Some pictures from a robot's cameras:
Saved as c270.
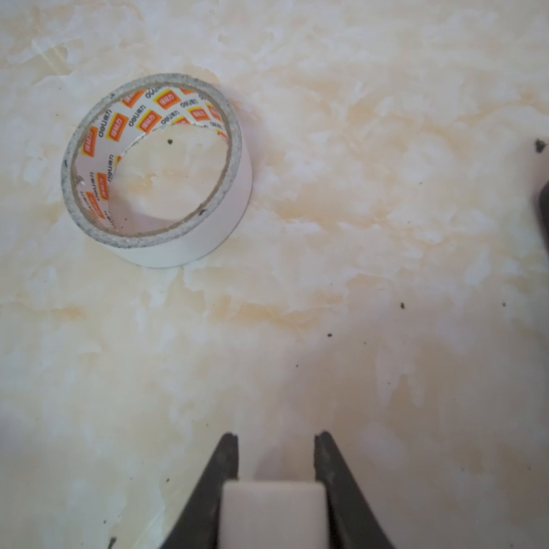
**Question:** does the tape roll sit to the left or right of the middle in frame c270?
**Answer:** left

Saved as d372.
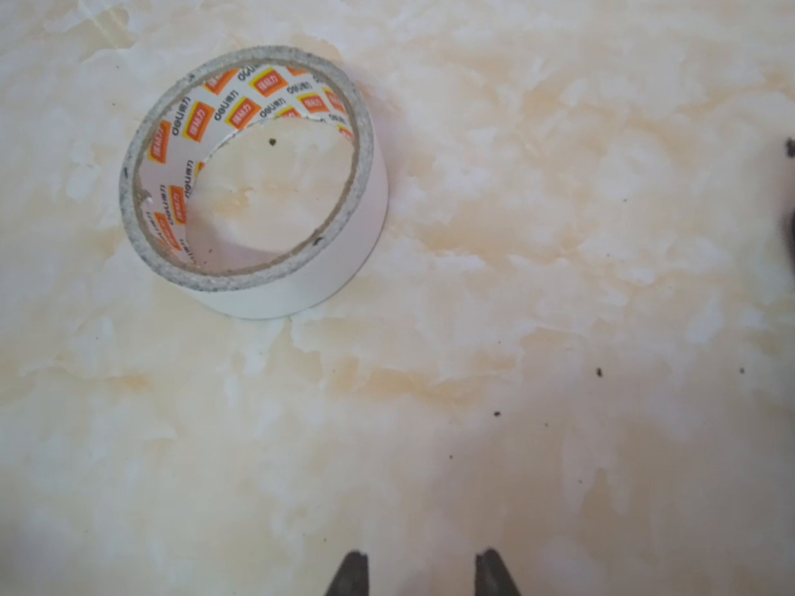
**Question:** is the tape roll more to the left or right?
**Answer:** left

